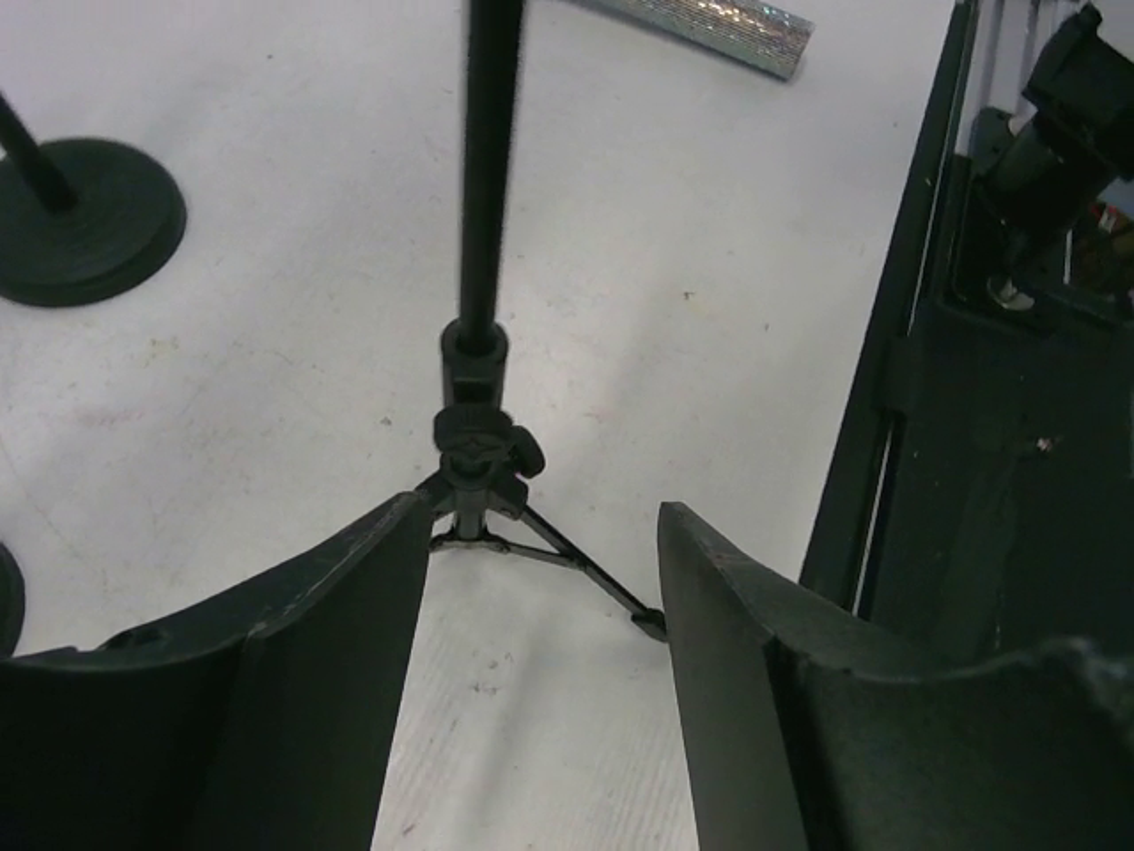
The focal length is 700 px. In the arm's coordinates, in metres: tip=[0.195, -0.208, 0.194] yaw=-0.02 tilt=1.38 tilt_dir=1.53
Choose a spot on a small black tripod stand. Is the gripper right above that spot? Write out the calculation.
Small black tripod stand: pixel (489, 452)
Where the gripper would land: (508, 667)
Offset right in the picture ≈ -0.013 m
Offset up in the picture ≈ 0.035 m
Picture right, in the arm's axes = (cos(yaw), sin(yaw)) = (cos(-0.02), sin(-0.02)) = (1.000, -0.020)
Picture up, in the arm's axes = (-sin(yaw), cos(yaw)) = (0.020, 1.000)
Move = offset right · picture right + offset up · picture up = -0.013 · (1.000, -0.020) + 0.035 · (0.020, 1.000) = (-0.012, 0.035) m
Goal = tip + move = (0.195, -0.208) + (-0.012, 0.035) = (0.183, -0.173) m
Distance to move = √((-0.012)² + 0.035²) = 0.037 m
Lined up (within 0.02 m)? 0.037 ≥ 0.02, so no
